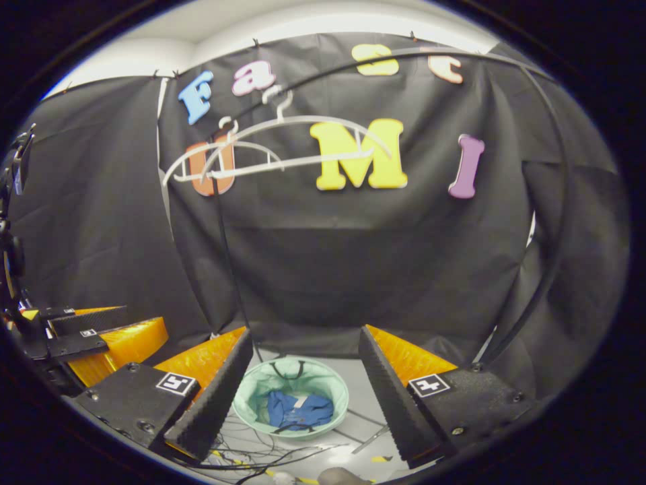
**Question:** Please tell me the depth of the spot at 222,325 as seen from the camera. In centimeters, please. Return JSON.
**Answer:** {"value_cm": 108.7}

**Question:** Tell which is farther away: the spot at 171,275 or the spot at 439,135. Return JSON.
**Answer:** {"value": "spot at 171,275"}

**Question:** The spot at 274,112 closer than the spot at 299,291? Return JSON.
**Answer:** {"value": true}

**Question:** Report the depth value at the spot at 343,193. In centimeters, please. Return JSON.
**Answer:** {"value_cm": 80.7}

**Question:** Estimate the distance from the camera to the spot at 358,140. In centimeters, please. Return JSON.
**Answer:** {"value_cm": 71.9}

